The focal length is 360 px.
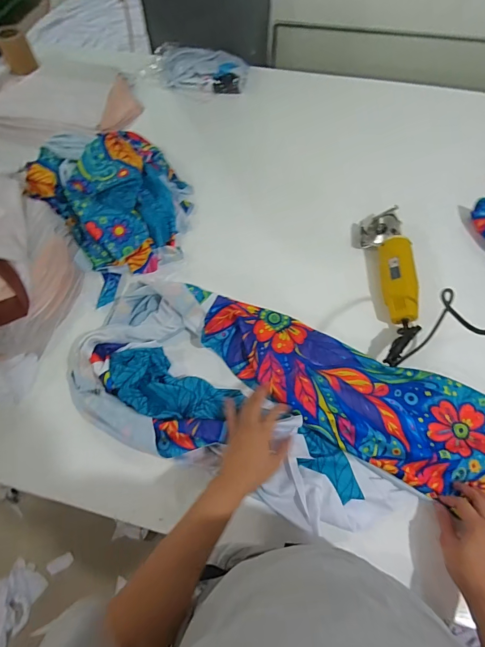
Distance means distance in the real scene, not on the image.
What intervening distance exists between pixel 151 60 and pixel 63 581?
1799 millimetres

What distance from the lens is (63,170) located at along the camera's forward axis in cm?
78.0

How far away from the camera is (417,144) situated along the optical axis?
88.4 cm

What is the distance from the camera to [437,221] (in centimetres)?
81.5

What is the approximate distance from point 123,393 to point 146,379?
0.144 feet

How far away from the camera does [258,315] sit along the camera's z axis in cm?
67.4

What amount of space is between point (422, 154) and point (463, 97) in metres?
0.178

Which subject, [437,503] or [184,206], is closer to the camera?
[437,503]

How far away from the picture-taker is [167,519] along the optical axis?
21.58 inches

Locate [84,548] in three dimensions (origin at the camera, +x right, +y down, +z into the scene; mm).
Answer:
(-593, 848, 1336)

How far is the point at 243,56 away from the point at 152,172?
20.09 inches

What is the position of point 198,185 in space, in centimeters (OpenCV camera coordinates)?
(-10.5, -33.4, 85.5)

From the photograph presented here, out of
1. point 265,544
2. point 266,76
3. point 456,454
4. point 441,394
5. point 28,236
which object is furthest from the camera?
point 266,76

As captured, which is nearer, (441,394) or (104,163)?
(441,394)

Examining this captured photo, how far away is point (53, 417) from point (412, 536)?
631mm

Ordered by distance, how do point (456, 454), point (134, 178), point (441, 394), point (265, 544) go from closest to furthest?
point (265, 544), point (456, 454), point (441, 394), point (134, 178)

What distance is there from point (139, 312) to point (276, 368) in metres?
0.290

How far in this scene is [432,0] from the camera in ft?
3.354

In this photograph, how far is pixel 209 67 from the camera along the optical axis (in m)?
1.004

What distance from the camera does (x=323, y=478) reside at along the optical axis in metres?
0.548

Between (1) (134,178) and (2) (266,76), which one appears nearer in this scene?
(1) (134,178)

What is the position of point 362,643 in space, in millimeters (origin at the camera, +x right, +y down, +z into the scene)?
(77, 205, 227)

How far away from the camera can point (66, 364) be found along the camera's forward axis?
2.188 ft
